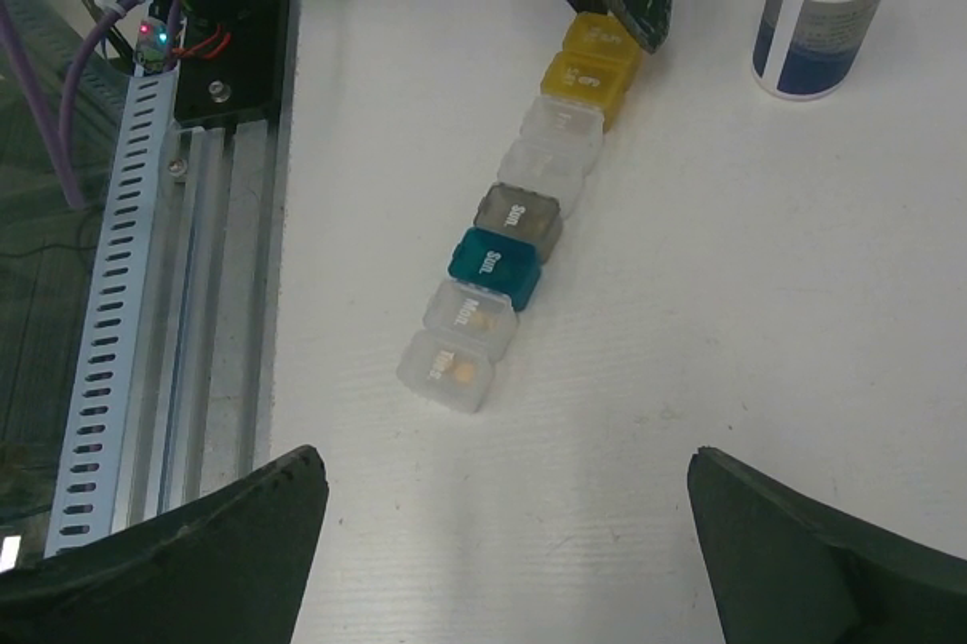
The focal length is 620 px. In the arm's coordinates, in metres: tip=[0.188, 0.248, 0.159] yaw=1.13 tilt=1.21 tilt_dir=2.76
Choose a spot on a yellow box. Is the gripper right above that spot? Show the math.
Yellow box: pixel (580, 79)
Going straight down, the gripper lands at: (562, 525)
Error right in the image: about 0.017 m
Error up in the image: about 0.230 m
Image right, in the arm's axes = (cos(yaw), sin(yaw)) = (cos(1.13), sin(1.13)) = (0.427, 0.904)
Image up, in the arm's axes = (-sin(yaw), cos(yaw)) = (-0.904, 0.427)
Move = error right * image right + error up * image up = 0.017 * (0.427, 0.904) + 0.230 * (-0.904, 0.427) = (-0.201, 0.114) m
Target = tip + move = (0.188, 0.248) + (-0.201, 0.114) = (-0.013, 0.362) m
Length of the move = sqrt((-0.201)^2 + 0.114^2) = 0.231 m
Lined up (within 0.02 m)? 0.231 >= 0.02, so no
